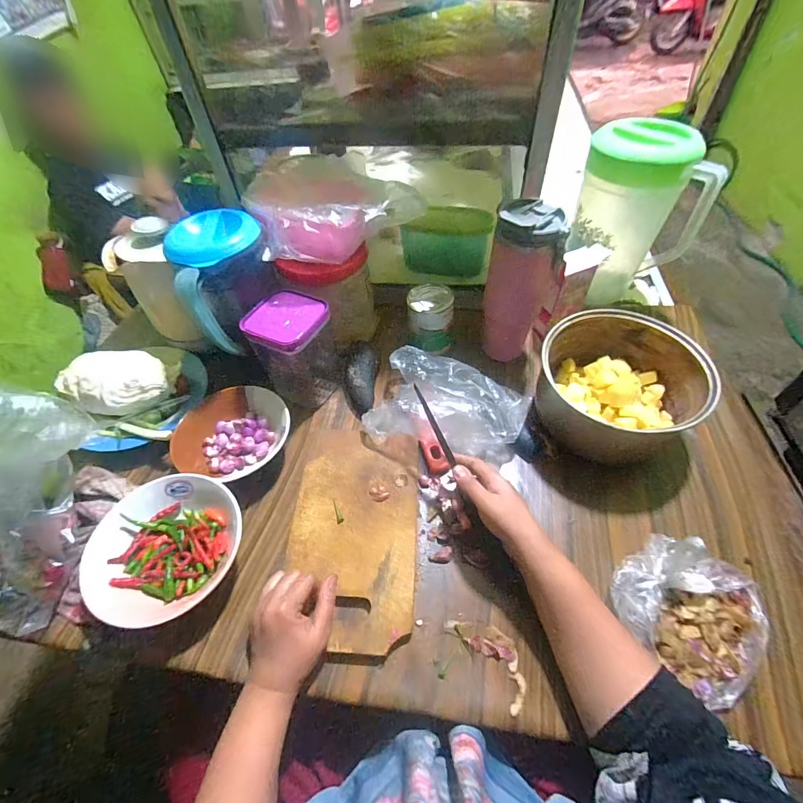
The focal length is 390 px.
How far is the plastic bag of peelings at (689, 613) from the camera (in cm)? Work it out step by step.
Edge pixels: (624, 558), (751, 682)
Real size ≈ 17.6 cm
Size in the image = √((751 - 624)² + (682 - 558)²) = 177 px
Distance from the camera = focal length · real size / size in the image = 390 · 17.6 / 177 = 38.8 cm
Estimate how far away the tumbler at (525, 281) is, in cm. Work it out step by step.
Edge pixels: (537, 199), (510, 362)
Real size ≈ 24.5 cm
Size in the image = √((537 - 510)² + (362 - 199)²) = 165 px
Distance from the camera = focal length · real size / size in the image = 390 · 24.5 / 165 = 57.9 cm
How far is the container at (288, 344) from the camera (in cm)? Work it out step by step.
Edge pixels: (265, 299), (324, 403)
Real size ≈ 18.0 cm
Size in the image = √((324 - 265)² + (403 - 299)²) = 120 px
Distance from the camera = focal length · real size / size in the image = 390 · 18.0 / 120 = 58.5 cm
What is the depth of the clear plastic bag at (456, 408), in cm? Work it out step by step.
Edge pixels: (364, 415), (510, 460)
Real size ≈ 21.2 cm
Size in the image = √((510 - 364)² + (460 - 415)²) = 153 px
Distance from the camera = focal length · real size / size in the image = 390 · 21.2 / 153 = 54.0 cm
